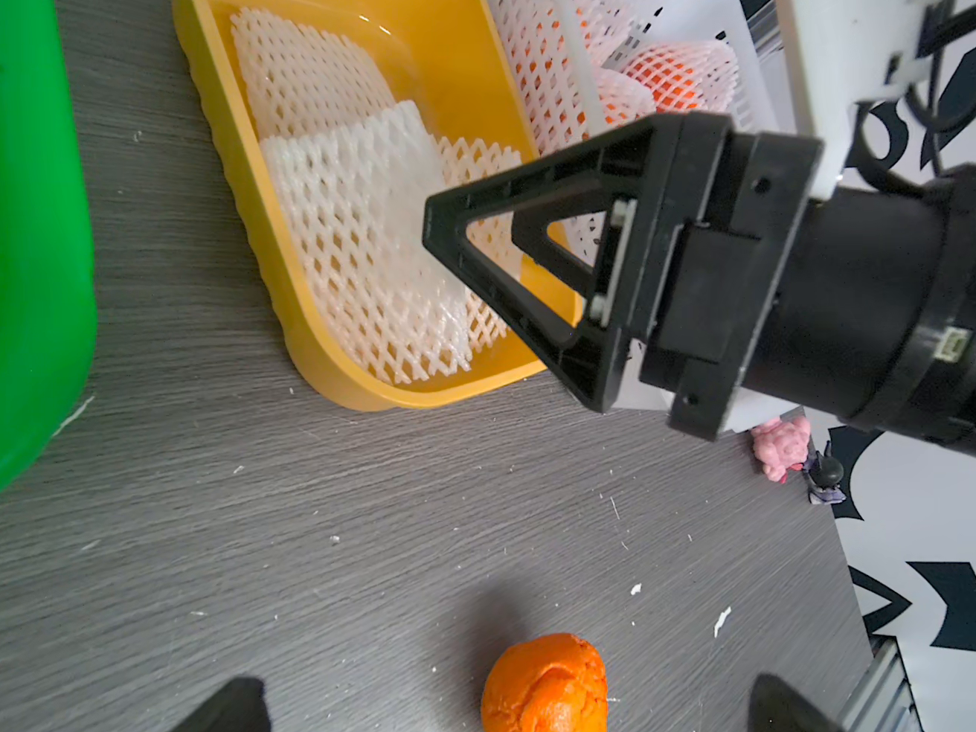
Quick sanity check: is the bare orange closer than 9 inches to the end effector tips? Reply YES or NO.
YES.
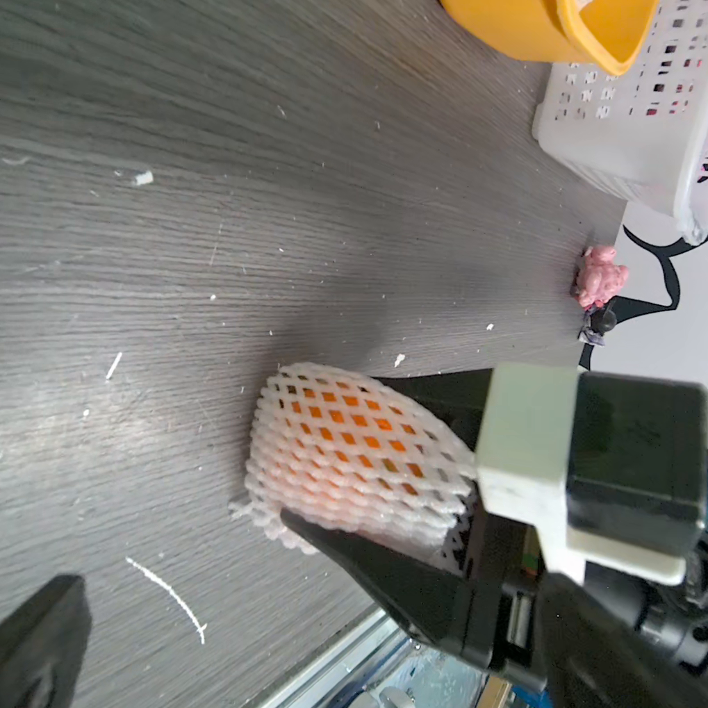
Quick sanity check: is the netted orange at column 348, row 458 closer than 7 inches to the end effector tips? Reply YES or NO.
YES.
